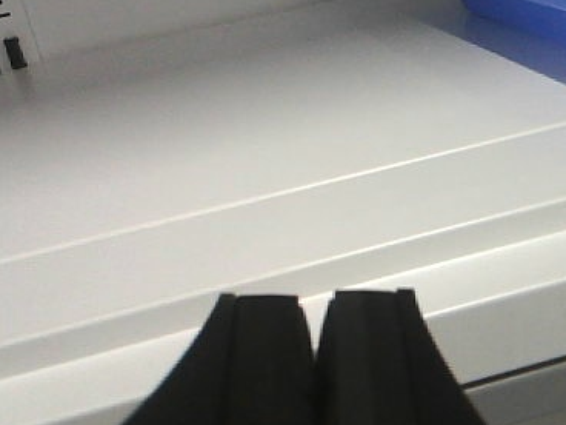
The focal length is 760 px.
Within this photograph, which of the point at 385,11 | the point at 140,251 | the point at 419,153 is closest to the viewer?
the point at 140,251

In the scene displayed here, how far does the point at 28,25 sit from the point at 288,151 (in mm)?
343

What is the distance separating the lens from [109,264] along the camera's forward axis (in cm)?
25.3

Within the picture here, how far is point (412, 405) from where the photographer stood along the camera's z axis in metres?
0.090

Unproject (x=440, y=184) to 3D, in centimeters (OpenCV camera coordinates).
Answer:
(5.4, -1.0, 25.9)

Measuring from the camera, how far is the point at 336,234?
0.786 ft

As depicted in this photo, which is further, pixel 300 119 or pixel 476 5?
pixel 476 5

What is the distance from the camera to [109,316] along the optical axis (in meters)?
0.222

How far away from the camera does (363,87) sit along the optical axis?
37.2cm

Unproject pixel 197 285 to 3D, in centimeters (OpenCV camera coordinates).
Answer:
(-2.5, 2.1, 22.9)

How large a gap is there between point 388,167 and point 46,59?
0.393 metres

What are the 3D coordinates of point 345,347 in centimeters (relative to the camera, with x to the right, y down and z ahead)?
(0.8, 1.7, 10.0)

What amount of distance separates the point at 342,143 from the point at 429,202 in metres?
0.074

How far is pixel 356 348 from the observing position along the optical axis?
10.0 cm

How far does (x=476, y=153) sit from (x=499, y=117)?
33 mm

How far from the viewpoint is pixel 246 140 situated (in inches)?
13.25

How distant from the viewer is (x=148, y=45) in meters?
0.569

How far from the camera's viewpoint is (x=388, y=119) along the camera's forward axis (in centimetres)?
32.5

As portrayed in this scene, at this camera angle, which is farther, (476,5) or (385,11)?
(385,11)

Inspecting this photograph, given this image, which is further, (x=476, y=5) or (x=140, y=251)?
(x=476, y=5)

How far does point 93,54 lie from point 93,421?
0.426 meters

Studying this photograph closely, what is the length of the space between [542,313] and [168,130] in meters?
0.219

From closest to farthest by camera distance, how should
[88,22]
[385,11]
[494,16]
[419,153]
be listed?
[419,153], [494,16], [385,11], [88,22]
